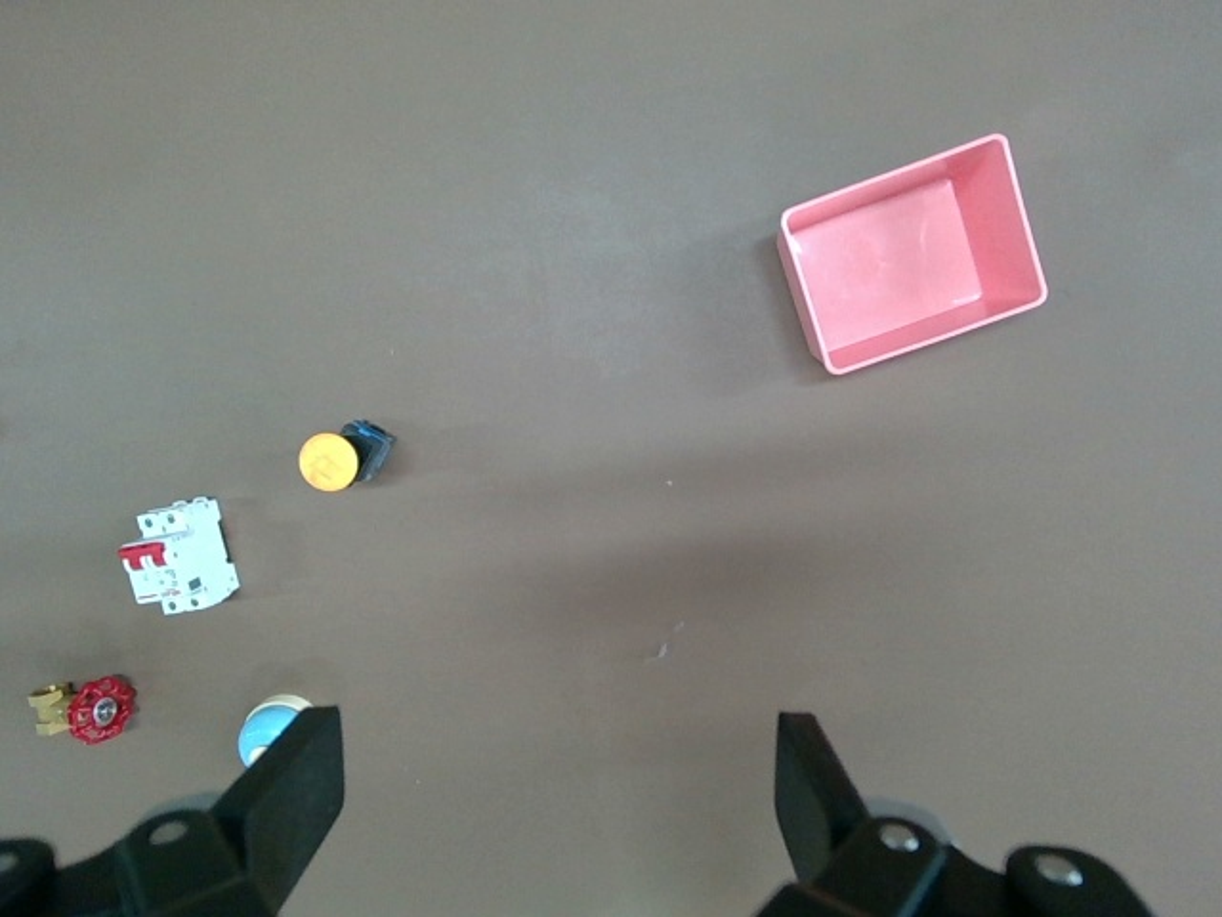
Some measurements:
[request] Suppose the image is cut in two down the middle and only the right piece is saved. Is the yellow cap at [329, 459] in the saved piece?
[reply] no
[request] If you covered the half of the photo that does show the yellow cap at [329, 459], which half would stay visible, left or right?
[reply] right
